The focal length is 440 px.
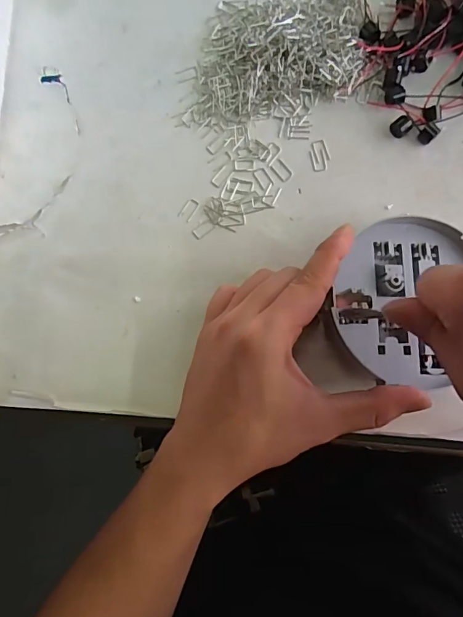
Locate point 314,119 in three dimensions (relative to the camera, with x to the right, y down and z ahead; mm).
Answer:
(58, -132, 307)

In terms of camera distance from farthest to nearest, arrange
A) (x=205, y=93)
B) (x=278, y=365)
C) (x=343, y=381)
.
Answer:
(x=205, y=93), (x=343, y=381), (x=278, y=365)

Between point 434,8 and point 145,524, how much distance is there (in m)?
0.374

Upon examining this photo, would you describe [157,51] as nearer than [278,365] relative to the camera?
No

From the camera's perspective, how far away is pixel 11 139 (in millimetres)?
327

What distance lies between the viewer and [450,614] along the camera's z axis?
334 mm

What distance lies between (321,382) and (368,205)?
12.4cm

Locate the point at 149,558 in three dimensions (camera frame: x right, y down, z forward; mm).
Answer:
(-48, 147, 258)

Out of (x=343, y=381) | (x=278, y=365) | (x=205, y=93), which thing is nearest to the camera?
(x=278, y=365)

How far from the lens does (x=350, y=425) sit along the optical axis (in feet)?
0.773

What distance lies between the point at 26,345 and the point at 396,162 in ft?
0.933

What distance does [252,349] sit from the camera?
8.87 inches

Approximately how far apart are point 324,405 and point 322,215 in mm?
134

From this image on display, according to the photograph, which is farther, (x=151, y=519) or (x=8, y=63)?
(x=8, y=63)

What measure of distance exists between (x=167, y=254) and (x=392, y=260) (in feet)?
0.491

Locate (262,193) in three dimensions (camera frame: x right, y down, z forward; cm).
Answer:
(2.2, -8.0, 30.6)

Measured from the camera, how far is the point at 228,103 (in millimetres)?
312

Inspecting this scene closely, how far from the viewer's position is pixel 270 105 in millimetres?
308

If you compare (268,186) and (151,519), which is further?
(268,186)

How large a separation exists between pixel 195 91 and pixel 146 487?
27.2cm

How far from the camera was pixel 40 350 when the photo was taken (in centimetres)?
30.4

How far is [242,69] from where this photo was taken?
31.2 cm

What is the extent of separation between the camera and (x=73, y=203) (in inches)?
12.53
